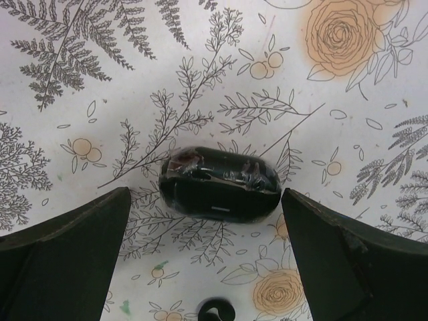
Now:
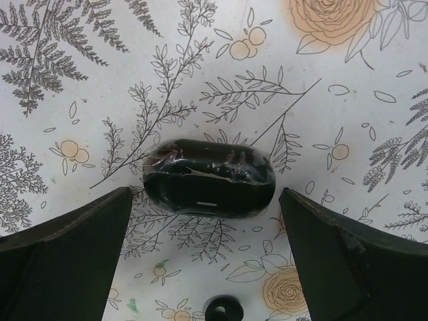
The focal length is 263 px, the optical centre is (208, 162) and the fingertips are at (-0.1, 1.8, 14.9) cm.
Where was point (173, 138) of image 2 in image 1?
[190, 145]
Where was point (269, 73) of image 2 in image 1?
[281, 94]
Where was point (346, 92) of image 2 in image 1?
[343, 117]
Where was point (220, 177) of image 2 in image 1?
[236, 185]
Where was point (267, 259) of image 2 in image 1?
[261, 263]
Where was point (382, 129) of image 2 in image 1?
[369, 151]
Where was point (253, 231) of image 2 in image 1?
[251, 236]
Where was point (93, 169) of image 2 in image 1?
[104, 169]
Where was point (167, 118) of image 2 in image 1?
[185, 125]
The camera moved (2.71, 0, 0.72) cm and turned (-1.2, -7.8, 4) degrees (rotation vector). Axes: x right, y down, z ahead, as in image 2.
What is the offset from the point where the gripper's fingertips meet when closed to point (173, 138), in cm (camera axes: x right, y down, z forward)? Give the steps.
Match in image 1: (190, 145)
Lens distortion: small
Without the rotation = (190, 145) rotated by (1.2, 7.8, -4) degrees = (224, 140)
Disparity in x = 224 - 173 = 51 px
Pixels from centre = 224 - 208 = 16 px
Depth = (focal length * move right - pixels from centre * move ahead) / disparity = (263 * 2.71 - 16 * 0.72) / 51 = (712.73 - 11.52) / 51 = 701.21 / 51 = 13.7 cm
Right of the camera = (x - centre x) * depth / focal length = (173 - 208) * 13.7 / 263 = -1.8 cm
Down from the camera = (y - centre y) * depth / focal length = (138 - 162) * 13.7 / 263 = -1.3 cm
From the fingertips = (right, down, depth) - fingertips = (-1.8, -1.3, 13.7) - (-0.1, 1.8, 14.9) = (-1.7, -3.1, -1.2) cm
Between the fingers? no
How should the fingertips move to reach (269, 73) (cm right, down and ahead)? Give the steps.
Match in image 1: (281, 94)
Lens distortion: small
Without the rotation = (281, 94) rotated by (1.2, 7.8, -4) degrees = (316, 78)
Disparity in x = 316 - 269 = 47 px
Pixels from centre = 316 - 208 = 108 px
Depth = (focal length * move right - pixels from centre * move ahead) / disparity = (263 * 2.71 - 108 * 0.72) / 47 = (712.73 - 77.76) / 47 = 634.97 / 47 = 13.5 cm
Right of the camera = (x - centre x) * depth / focal length = (269 - 208) * 13.5 / 263 = 3.1 cm
Down from the camera = (y - centre y) * depth / focal length = (73 - 162) * 13.5 / 263 = -4.6 cm
From the fingertips = (right, down, depth) - fingertips = (3.1, -4.6, 13.5) - (-0.1, 1.8, 14.9) = (3.2, -6.4, -1.4) cm
Between the fingers? no
